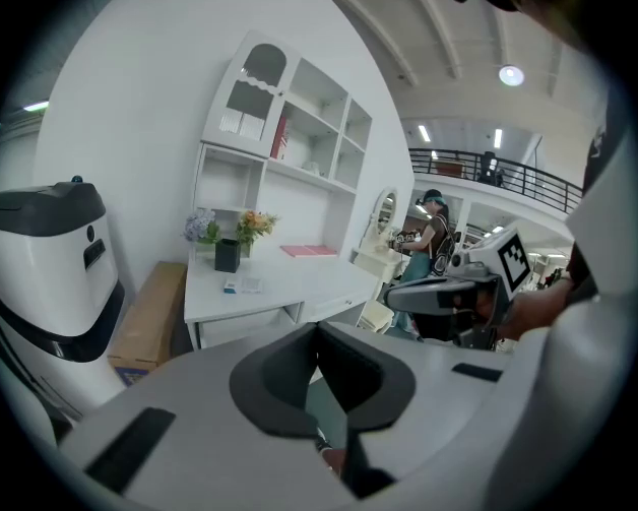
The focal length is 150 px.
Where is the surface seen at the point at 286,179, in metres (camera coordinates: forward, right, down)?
(0.960, -0.216, -0.517)

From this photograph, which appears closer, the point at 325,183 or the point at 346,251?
the point at 325,183

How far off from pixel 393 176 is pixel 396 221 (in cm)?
76.4

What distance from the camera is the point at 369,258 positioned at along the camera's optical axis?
1628 millimetres

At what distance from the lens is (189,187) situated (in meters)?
0.607

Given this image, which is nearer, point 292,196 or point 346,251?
point 292,196

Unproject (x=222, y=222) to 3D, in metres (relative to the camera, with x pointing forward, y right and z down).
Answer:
(0.803, -0.565, -0.190)

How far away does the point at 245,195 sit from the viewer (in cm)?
83.2

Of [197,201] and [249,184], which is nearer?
[197,201]

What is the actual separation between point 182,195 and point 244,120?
487 millimetres

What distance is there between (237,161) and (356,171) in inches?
32.71

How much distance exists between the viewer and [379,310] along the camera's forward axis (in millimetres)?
1235

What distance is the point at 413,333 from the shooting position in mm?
1659

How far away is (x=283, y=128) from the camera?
2.159 ft

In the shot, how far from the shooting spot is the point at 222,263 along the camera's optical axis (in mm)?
576

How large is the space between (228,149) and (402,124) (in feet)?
15.444

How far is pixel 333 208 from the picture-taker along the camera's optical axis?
125.4cm

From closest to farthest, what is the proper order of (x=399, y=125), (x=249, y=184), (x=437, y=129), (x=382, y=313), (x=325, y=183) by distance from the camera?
(x=249, y=184), (x=325, y=183), (x=382, y=313), (x=399, y=125), (x=437, y=129)

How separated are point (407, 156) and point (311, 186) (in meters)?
1.949

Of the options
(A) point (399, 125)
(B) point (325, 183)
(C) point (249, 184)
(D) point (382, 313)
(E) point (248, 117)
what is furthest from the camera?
(A) point (399, 125)

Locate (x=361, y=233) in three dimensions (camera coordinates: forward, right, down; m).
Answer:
(1.760, 0.497, -0.263)

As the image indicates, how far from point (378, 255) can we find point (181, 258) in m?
1.750

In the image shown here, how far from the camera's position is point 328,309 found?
2.361 feet
